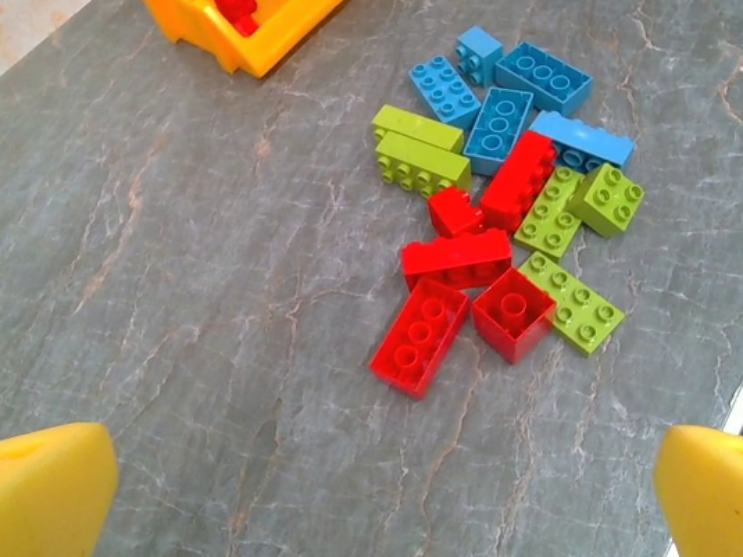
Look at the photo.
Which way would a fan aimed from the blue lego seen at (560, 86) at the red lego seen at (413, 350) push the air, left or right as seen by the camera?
Left
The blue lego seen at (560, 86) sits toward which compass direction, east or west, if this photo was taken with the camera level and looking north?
East
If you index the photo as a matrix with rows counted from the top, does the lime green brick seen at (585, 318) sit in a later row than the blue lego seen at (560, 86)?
Yes
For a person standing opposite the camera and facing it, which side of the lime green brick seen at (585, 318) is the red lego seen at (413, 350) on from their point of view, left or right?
Right
